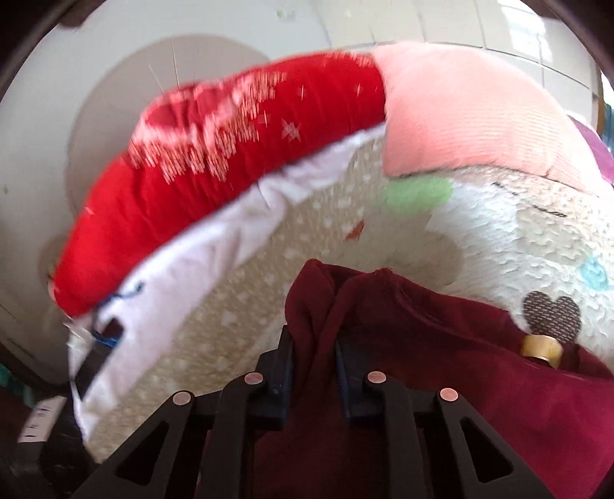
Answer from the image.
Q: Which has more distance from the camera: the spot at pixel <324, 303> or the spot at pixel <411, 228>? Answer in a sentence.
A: Between the spot at pixel <411, 228> and the spot at pixel <324, 303>, the one lying at greater depth is the spot at pixel <411, 228>.
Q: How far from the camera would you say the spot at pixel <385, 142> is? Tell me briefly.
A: The spot at pixel <385, 142> sits 26.7 centimeters from the camera.
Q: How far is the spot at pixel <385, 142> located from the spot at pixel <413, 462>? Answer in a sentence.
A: distance from the spot at pixel <385, 142> to the spot at pixel <413, 462> is roughly 32.4 centimeters
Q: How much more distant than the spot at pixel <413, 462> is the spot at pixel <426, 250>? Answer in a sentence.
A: Subtracting the depth of the spot at pixel <413, 462> from that of the spot at pixel <426, 250> gives 16.6 centimeters.
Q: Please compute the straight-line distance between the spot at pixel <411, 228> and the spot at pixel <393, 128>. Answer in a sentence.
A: A straight line from the spot at pixel <411, 228> to the spot at pixel <393, 128> would be 14.6 centimeters long.
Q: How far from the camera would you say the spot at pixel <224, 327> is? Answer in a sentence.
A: Measured from the camera, the spot at pixel <224, 327> is 21.6 centimeters away.
